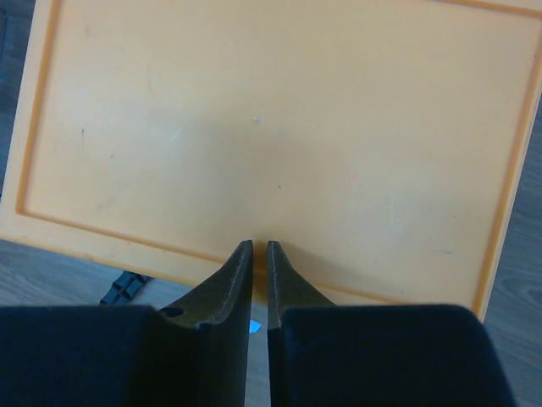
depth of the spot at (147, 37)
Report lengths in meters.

0.154 meters

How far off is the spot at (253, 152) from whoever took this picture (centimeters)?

15.1 centimeters

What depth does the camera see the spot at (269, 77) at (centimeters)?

14.9 centimeters

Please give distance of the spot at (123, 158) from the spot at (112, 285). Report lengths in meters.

0.189 meters

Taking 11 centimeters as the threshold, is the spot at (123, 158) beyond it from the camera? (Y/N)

Y

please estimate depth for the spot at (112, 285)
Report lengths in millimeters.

301 millimeters

